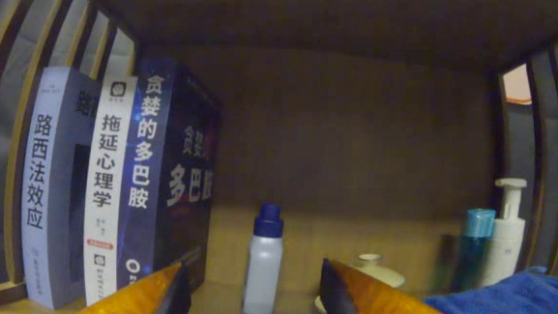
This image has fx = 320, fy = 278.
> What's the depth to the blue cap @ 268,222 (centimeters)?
Approximately 29 centimeters.
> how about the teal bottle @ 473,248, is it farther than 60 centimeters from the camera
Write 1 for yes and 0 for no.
0
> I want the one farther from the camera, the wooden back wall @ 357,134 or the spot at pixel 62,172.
The farther one is the wooden back wall @ 357,134.
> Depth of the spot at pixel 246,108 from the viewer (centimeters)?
The spot at pixel 246,108 sits about 40 centimeters away.
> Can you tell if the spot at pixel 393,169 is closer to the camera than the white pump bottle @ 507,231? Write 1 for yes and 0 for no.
0
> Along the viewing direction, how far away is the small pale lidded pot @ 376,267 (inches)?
Close to 12 inches.
